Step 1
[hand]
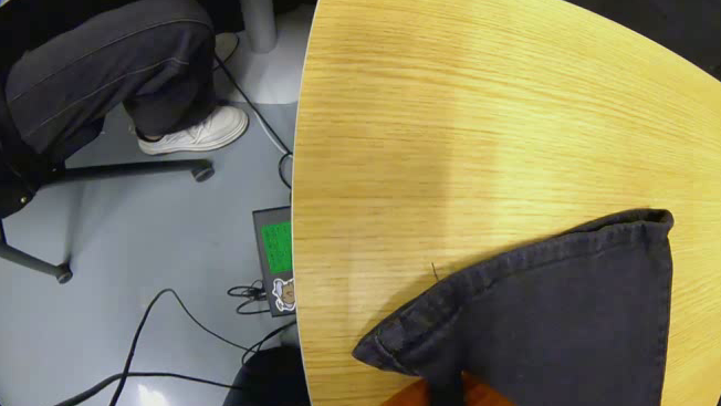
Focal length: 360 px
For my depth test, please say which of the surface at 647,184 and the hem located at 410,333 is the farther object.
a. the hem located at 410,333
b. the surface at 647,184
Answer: b
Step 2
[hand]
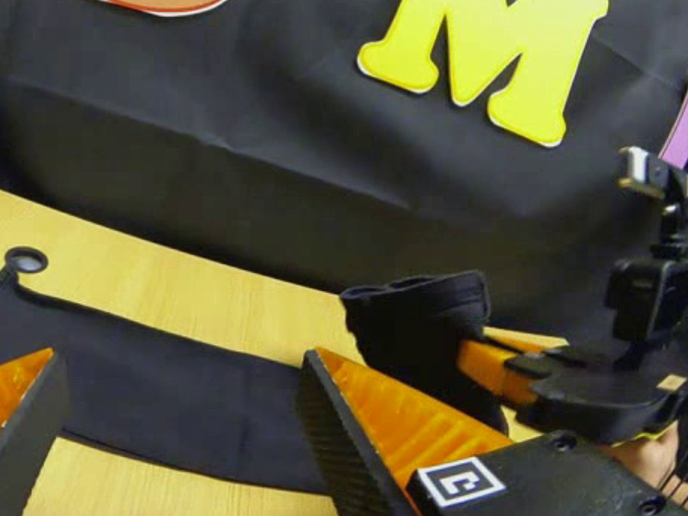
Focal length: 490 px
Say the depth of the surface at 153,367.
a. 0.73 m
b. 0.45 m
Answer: b
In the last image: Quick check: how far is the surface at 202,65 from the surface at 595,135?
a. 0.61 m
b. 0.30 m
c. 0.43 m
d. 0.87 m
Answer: a
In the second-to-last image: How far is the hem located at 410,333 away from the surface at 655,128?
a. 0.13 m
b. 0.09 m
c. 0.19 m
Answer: c
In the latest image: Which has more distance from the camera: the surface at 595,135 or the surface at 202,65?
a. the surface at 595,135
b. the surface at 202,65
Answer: a
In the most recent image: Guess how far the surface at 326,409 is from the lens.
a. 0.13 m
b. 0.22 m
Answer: a
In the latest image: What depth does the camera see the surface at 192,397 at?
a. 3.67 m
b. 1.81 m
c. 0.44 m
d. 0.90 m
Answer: c
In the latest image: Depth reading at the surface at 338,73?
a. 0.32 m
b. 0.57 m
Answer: b
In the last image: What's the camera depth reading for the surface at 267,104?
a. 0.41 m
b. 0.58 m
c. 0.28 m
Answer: b
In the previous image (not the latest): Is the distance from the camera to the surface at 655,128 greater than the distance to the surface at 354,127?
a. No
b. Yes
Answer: b
